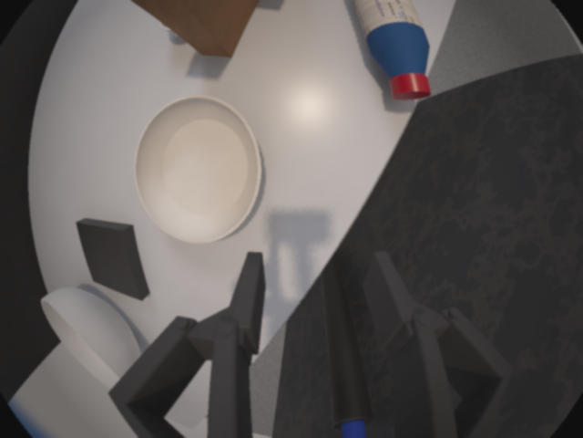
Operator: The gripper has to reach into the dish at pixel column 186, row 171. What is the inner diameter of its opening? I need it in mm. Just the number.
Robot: 112
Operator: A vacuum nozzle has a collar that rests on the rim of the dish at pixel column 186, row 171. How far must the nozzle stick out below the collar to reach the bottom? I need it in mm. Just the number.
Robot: 24
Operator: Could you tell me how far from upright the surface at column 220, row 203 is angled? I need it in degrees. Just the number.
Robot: 90
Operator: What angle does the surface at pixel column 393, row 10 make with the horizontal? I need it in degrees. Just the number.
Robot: 19
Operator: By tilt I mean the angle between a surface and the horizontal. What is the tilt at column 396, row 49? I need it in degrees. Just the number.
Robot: 44
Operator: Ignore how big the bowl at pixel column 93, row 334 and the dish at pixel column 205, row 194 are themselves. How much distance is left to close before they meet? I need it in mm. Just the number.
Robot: 193
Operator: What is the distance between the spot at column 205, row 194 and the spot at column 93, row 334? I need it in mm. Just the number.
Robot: 244
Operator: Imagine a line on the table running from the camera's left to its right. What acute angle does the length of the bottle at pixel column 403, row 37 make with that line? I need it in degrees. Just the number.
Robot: 80
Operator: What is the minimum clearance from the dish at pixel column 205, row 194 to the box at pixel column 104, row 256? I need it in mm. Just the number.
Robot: 55
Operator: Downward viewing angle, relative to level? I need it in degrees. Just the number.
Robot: 72
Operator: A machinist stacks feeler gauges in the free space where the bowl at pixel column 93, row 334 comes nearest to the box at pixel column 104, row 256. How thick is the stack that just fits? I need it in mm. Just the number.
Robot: 26
